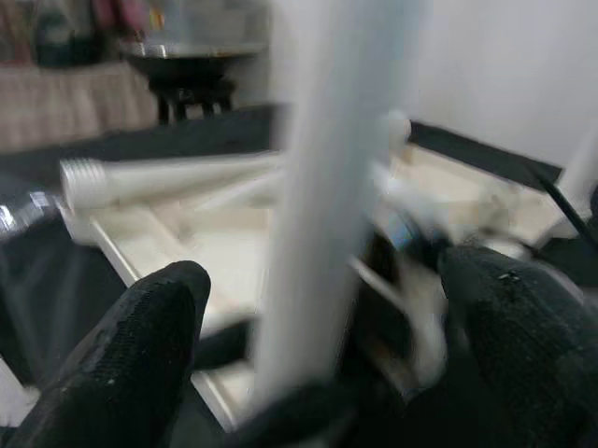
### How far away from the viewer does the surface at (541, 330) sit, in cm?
around 6.4 cm

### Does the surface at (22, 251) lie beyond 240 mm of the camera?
yes

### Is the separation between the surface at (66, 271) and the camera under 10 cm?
no

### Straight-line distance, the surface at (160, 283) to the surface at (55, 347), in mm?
around 268 mm

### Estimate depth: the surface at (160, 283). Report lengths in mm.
around 81 mm

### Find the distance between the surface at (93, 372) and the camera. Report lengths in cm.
around 5.9 cm

